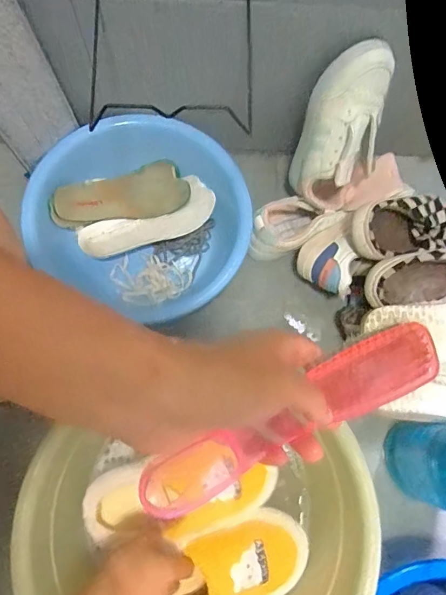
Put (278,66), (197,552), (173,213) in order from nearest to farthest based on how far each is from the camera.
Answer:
(197,552), (278,66), (173,213)

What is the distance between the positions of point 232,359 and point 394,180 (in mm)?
599

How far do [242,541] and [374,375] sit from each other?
0.373 meters

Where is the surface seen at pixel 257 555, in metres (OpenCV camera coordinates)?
(0.043, 0.322, 0.520)

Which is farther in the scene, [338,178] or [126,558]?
[338,178]

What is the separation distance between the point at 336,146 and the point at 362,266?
0.195 metres

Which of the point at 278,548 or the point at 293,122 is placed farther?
the point at 293,122

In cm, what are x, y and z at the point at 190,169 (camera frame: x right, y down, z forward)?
(-5.6, -22.0, 71.7)

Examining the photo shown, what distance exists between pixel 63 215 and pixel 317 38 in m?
0.446

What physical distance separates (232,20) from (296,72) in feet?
0.411

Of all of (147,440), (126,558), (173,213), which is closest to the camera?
(147,440)

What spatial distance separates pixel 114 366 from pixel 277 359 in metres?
0.074

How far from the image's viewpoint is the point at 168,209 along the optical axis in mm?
715

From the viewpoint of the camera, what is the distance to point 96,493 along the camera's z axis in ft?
1.761

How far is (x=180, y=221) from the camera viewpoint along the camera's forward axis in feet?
2.245

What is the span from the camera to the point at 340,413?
0.251 metres

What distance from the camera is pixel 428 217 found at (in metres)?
0.665

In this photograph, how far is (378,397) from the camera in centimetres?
25.5

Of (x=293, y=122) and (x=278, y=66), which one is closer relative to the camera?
(x=278, y=66)

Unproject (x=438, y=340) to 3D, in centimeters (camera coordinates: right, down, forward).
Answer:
(29.2, 5.8, 56.5)

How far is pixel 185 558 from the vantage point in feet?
1.634

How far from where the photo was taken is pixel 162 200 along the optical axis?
714 millimetres

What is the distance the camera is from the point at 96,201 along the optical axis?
67.8cm
